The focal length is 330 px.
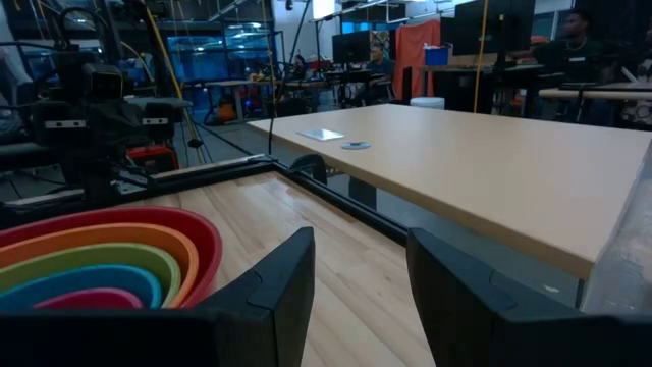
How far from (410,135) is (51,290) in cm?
86.2

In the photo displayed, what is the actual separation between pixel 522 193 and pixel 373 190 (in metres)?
0.271

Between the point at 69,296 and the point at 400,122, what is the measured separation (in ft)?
3.390

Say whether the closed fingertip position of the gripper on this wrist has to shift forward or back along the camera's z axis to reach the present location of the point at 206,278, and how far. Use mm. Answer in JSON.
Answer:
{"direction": "forward", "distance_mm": 111}

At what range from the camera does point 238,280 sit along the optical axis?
0.231 ft

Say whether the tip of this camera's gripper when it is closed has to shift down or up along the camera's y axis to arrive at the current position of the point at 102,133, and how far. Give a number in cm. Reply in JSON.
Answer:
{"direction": "up", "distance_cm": 9.5}

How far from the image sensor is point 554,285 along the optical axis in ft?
1.215

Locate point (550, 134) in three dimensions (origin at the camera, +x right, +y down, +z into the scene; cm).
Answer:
(59.4, -13.5, 87.3)

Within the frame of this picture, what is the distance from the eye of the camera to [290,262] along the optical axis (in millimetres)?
79

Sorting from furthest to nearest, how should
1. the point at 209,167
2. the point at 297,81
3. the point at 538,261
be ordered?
the point at 297,81 → the point at 209,167 → the point at 538,261

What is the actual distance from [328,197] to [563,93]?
6.968ft

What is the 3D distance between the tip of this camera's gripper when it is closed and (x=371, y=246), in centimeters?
36.3

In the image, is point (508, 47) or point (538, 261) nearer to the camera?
point (538, 261)

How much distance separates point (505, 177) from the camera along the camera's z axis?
58.3 centimetres

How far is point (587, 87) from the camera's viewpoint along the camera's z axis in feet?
6.781

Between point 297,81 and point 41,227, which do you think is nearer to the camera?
point 41,227

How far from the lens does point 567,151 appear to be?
0.715 m

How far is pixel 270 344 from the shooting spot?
0.061m

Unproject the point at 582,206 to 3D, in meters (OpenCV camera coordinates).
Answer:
(0.359, 0.031, 0.462)

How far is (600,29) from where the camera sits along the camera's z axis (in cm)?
226.8

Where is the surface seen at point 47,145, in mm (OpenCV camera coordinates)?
(-393, -55, 458)

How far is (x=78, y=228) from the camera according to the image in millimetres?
324

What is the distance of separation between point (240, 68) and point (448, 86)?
347.4 cm

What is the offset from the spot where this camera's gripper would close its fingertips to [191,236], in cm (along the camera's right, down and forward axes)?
(-13.8, 2.9, 19.8)

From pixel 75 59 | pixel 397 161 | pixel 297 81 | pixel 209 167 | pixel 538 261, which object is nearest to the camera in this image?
pixel 538 261

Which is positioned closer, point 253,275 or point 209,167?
point 253,275

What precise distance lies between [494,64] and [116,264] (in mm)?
2705
